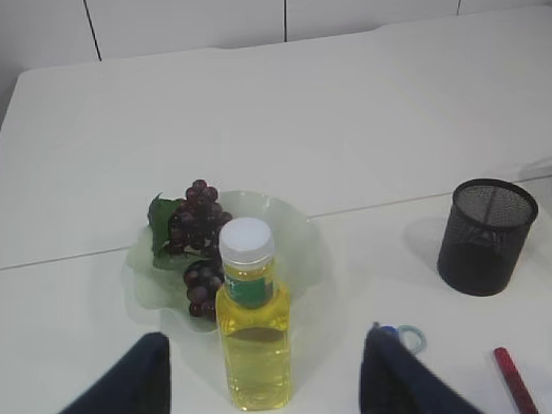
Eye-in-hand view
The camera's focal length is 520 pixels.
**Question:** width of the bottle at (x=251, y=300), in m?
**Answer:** 0.057 m

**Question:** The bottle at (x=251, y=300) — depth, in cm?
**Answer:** 39.7 cm

